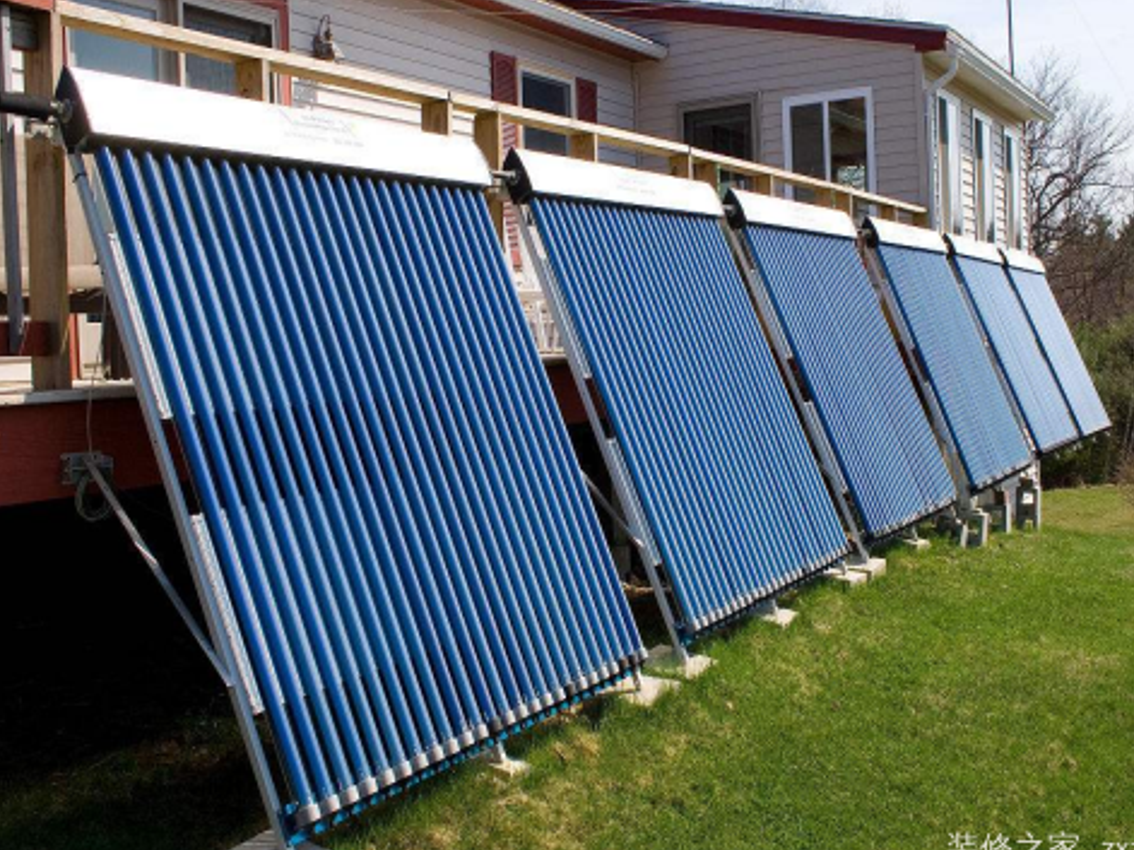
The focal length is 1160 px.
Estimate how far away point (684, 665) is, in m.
4.871
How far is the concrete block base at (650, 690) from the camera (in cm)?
452.3
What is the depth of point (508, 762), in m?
3.863
